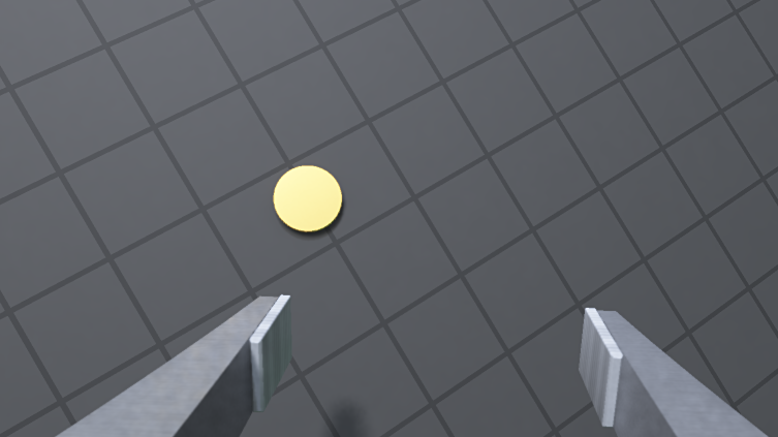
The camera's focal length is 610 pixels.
How big is the sideways gap from the hand to the spot at (x=570, y=293), and which way?
1: 39 millimeters to the right
2: 39 millimeters to the left
Answer:
1
How far forward until the jaws are level with the coin seen at (x=307, y=198)?
1: 20 millimeters
2: 9 millimeters
3: 91 millimeters
4: 43 millimeters
Answer:
4
Do you know how far the fingertips are from the spot at (x=57, y=255)?
1: 101 millimeters
2: 172 millimeters
Answer:
1
How far forward until the jaws are level with the spot at (x=570, y=293)?
1: 25 millimeters
2: 50 millimeters
3: 6 millimeters
4: 13 millimeters
Answer:
2
What vertical correction in the tool frame aligns the tool tip with the coin seen at (x=307, y=198)? No need to be exact.
Answer:
20 millimeters up
what sideways move puts the gripper in line with the coin seen at (x=307, y=198)?
1: 36 millimeters to the right
2: 36 millimeters to the left
Answer:
2
